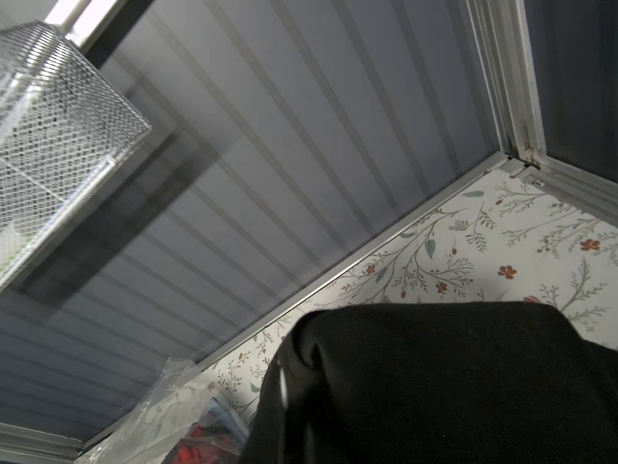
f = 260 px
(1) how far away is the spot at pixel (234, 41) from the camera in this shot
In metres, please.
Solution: 0.294 m
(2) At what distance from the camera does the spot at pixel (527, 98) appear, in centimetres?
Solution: 37.5 cm
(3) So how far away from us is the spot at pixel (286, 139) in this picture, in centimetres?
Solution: 36.4 cm
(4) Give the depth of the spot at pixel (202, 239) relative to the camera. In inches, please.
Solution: 16.5 in
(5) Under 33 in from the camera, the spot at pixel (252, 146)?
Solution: yes
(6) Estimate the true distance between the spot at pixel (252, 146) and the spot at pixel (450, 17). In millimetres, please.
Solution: 293 mm
